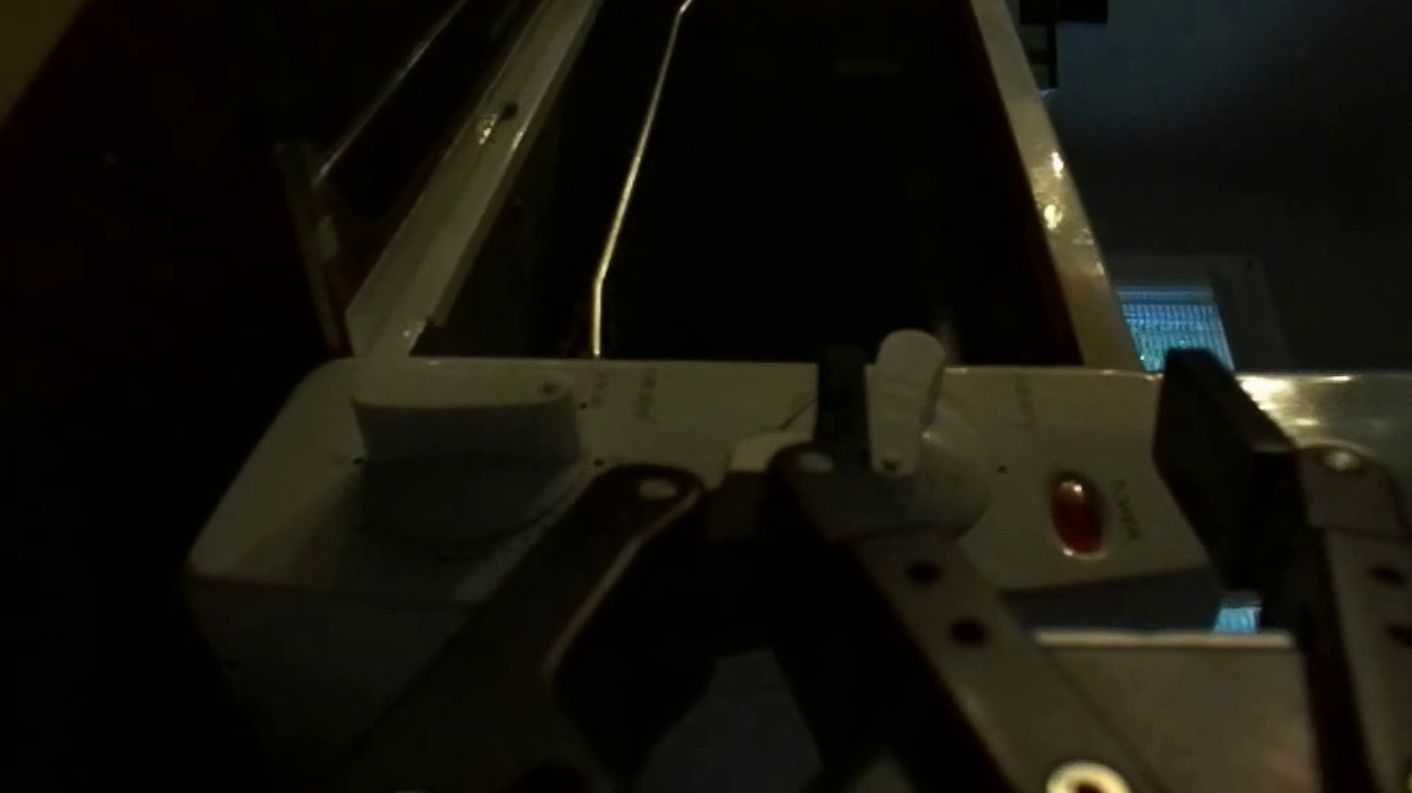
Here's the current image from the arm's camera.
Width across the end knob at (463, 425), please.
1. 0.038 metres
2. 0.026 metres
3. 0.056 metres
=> 1
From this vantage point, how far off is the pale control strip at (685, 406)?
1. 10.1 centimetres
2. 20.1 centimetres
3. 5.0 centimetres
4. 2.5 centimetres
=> 2
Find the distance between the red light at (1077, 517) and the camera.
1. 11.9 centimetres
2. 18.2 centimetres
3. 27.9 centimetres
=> 2
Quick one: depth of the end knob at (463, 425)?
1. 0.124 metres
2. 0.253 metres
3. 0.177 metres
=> 3
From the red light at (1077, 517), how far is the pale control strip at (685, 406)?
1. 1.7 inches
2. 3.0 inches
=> 2
